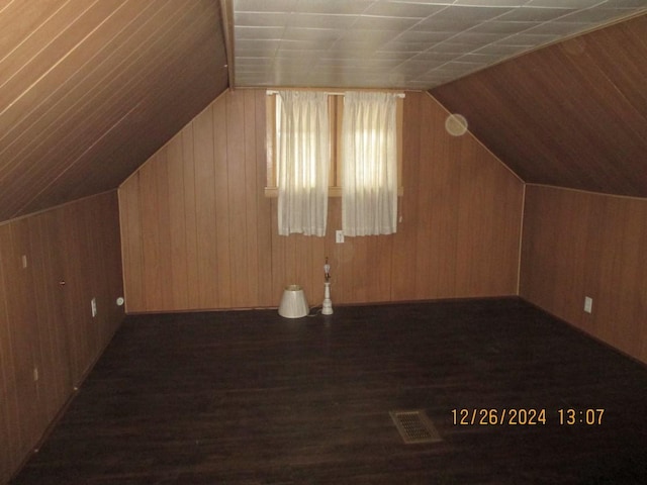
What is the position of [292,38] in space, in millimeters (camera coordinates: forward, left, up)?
(2879, 181, 1193)

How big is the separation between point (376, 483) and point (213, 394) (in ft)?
4.29

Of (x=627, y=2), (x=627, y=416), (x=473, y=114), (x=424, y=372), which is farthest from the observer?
(x=473, y=114)

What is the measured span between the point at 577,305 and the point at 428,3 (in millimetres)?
3223

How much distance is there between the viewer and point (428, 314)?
4789 millimetres

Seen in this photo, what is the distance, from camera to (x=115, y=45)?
5.74ft

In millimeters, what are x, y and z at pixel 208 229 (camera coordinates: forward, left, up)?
(4762, 1112, 122)

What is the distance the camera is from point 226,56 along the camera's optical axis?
3195mm

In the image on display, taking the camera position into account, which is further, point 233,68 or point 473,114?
point 473,114

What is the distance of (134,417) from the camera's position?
114 inches

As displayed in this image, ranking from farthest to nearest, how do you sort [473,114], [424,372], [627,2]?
[473,114] > [424,372] > [627,2]

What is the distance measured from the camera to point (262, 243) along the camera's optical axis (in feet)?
15.9

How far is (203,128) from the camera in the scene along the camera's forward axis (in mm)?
4613

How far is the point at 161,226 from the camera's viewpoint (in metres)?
4.70

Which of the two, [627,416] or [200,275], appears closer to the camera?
[627,416]

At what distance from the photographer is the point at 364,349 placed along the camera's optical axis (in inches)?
155

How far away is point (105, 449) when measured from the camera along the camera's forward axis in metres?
2.58

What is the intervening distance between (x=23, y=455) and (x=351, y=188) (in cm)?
333

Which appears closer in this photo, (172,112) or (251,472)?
(251,472)

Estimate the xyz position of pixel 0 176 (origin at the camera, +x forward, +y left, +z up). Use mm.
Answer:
(1912, 1257, 258)

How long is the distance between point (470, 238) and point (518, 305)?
2.73 ft

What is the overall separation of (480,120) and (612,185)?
4.10 ft

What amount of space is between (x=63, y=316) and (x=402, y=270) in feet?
10.5
